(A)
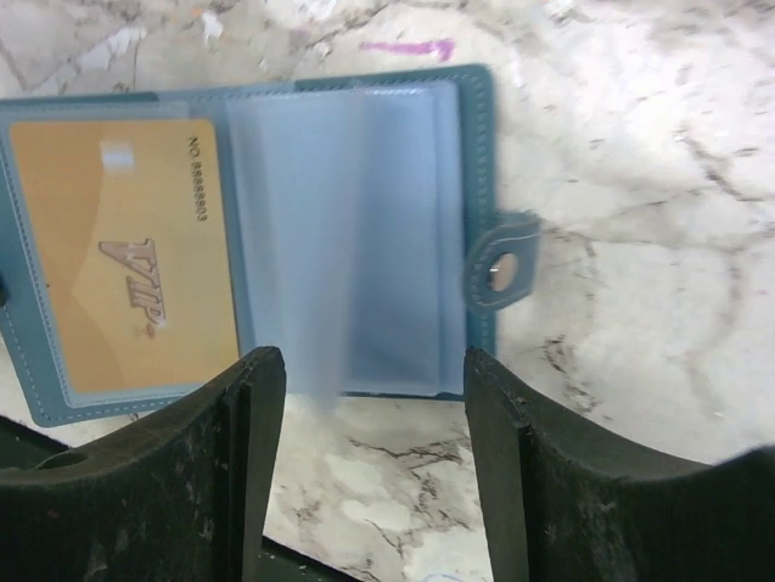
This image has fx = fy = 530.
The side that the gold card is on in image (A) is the left.
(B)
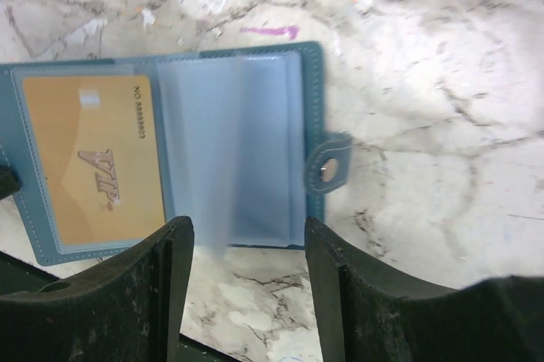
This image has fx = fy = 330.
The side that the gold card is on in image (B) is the left.
